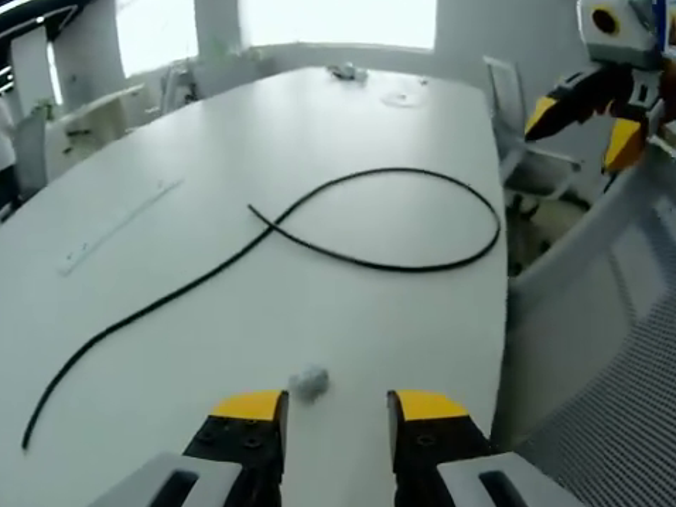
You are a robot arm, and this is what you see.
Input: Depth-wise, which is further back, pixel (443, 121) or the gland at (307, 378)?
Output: pixel (443, 121)
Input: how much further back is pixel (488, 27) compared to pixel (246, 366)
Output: 115.9 centimetres
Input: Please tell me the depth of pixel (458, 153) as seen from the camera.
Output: 61.7 centimetres
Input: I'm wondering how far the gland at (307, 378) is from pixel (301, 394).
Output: 1.5 centimetres
